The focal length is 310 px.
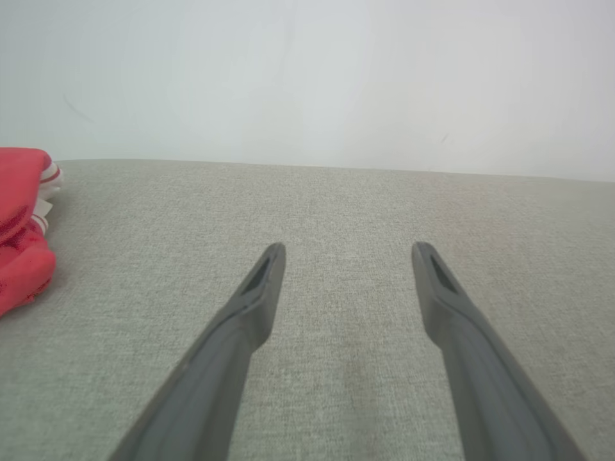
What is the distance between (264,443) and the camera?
5.09 inches

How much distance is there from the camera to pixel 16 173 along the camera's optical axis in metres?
0.23

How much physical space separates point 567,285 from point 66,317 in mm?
322

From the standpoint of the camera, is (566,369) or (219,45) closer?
(566,369)

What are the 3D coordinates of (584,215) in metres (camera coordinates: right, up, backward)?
(0.289, 0.017, -0.288)

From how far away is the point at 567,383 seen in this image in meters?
0.14

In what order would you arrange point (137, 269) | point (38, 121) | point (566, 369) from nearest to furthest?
point (566, 369), point (137, 269), point (38, 121)

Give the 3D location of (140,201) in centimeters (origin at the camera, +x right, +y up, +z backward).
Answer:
(-14.5, 2.5, -28.9)

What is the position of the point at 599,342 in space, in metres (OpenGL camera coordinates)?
(0.179, -0.068, -0.163)

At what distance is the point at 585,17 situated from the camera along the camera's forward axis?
42.5 cm

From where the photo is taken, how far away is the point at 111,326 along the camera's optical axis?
6.95 inches

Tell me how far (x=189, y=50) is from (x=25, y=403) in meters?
0.45

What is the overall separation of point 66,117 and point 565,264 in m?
0.65

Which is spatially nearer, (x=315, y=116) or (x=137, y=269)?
(x=137, y=269)

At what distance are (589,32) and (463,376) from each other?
656 millimetres

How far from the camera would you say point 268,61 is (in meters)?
0.46

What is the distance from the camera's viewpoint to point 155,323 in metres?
0.18

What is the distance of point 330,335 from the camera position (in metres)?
0.17

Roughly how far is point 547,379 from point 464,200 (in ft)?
0.66

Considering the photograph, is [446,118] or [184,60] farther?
[446,118]

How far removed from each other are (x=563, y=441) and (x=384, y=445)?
0.10 meters

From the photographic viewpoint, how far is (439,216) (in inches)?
10.70

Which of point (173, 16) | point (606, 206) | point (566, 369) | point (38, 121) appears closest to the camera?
point (566, 369)
